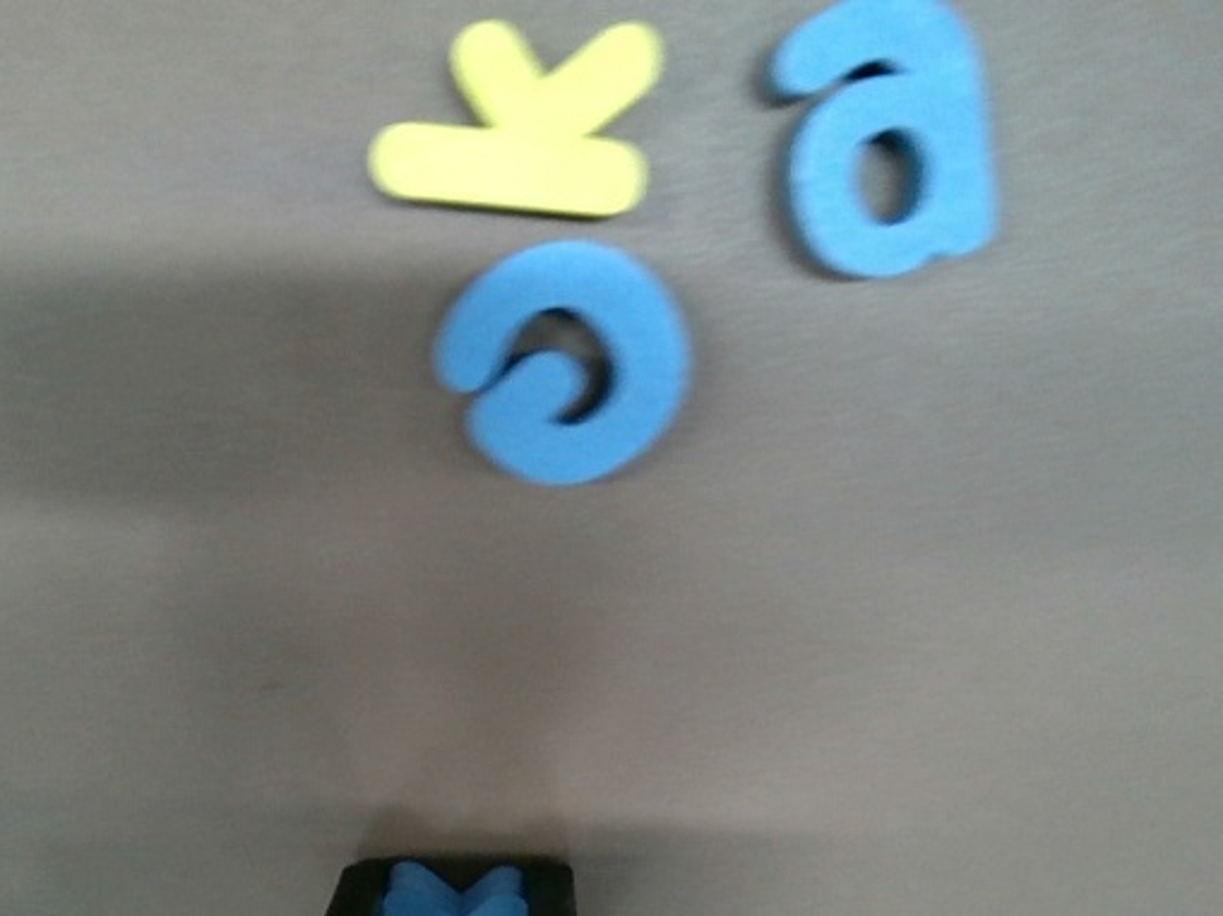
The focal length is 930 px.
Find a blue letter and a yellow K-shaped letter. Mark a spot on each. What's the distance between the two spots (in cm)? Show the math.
Blue letter: at (931, 102), depth ~ 11.5 cm
Yellow K-shaped letter: at (537, 157), depth ~ 11.6 cm
Offset in the image plane ~ 4.9 cm
Depth offset = 11.6 - 11.5 = 0.1 cm
Distance = sqrt(offset in the image plane**2 + depth offset**2) = sqrt(4.9**2 + 0.1**2) = 4.9 cm
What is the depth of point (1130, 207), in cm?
12.4
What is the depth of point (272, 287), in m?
0.128
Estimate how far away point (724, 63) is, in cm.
11.9
